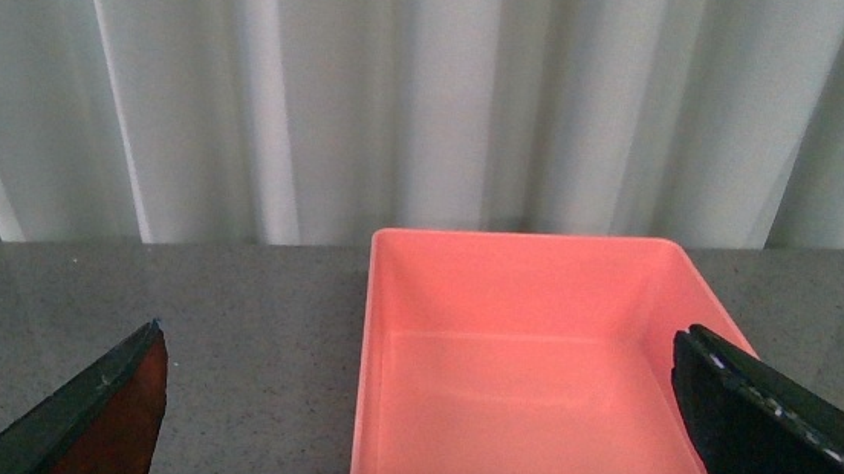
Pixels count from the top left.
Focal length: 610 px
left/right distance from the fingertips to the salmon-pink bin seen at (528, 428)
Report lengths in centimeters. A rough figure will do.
12 right
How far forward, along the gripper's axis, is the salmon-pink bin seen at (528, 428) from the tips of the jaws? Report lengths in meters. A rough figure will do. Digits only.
0.23
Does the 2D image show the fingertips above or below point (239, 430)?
above
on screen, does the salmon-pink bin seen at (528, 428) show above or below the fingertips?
below
